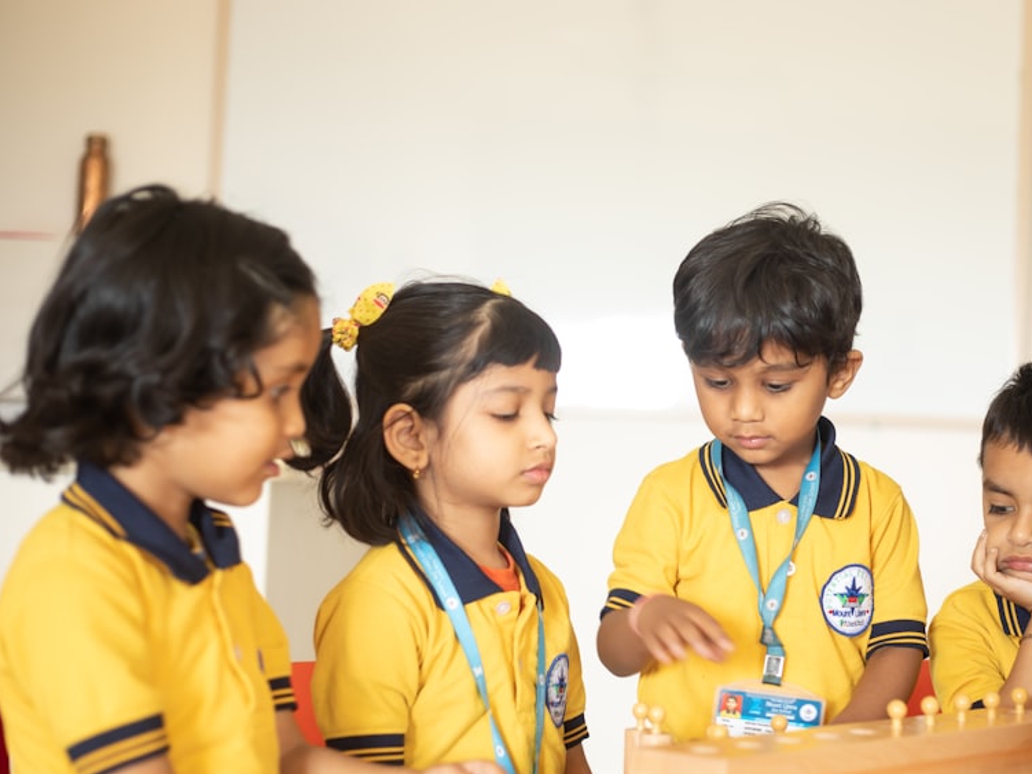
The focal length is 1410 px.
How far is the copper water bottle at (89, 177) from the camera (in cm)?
407.4
